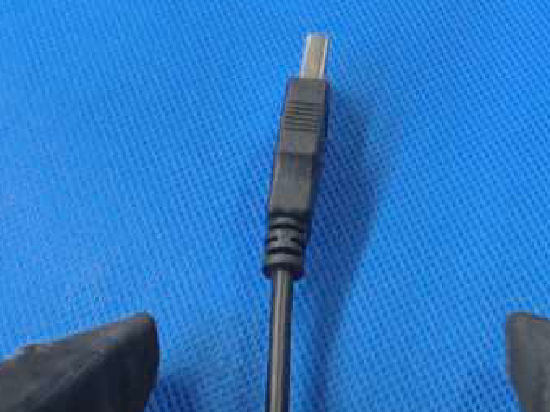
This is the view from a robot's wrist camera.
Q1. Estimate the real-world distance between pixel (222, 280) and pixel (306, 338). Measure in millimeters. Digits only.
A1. 19

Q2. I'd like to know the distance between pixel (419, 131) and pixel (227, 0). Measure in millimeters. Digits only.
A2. 50

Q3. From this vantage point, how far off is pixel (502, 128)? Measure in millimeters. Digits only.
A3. 198

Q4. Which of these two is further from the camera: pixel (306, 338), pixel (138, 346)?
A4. pixel (306, 338)

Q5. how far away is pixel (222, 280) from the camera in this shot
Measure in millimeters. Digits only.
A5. 183

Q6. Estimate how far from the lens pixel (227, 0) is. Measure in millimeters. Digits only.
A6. 219

